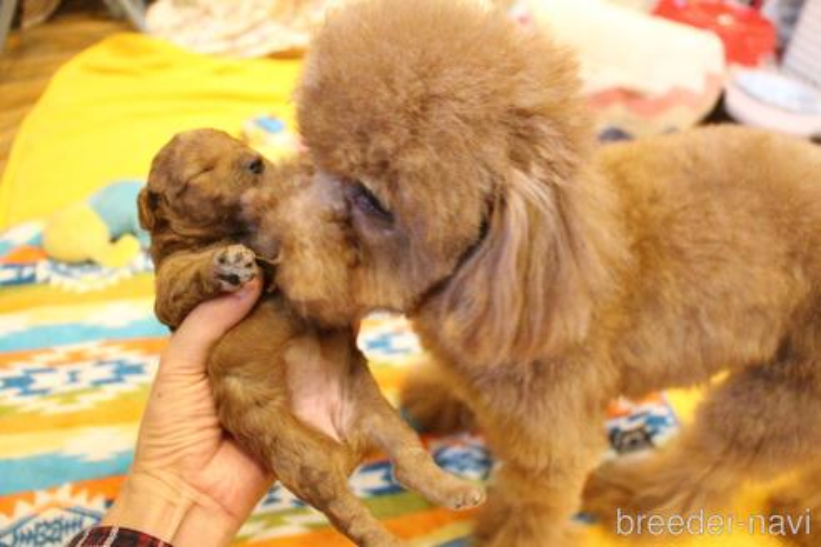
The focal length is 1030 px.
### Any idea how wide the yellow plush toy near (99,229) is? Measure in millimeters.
about 75 mm

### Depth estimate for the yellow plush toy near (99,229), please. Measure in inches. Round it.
about 31 in

